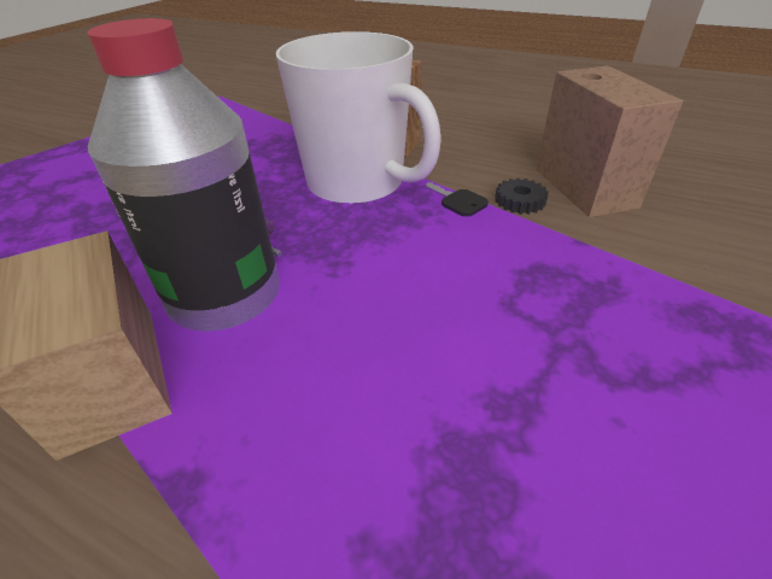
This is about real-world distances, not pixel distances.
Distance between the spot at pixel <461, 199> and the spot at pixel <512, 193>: 36mm
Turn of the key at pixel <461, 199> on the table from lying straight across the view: 48°
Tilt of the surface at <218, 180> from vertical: 1°
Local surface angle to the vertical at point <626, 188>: 0°
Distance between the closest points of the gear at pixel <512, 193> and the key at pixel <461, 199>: 8mm
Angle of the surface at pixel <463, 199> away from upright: 90°
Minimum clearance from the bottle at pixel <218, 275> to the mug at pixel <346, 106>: 71mm
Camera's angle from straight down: 48°
